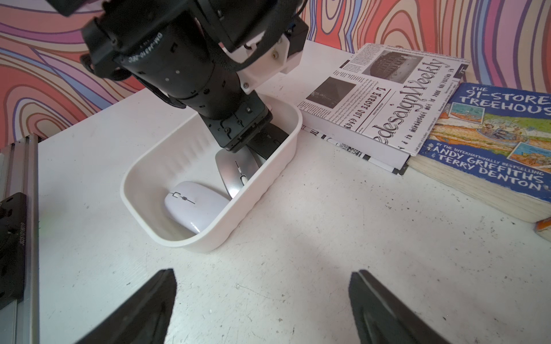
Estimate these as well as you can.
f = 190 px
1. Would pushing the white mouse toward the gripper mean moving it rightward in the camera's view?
Yes.
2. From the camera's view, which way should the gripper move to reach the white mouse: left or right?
Left.
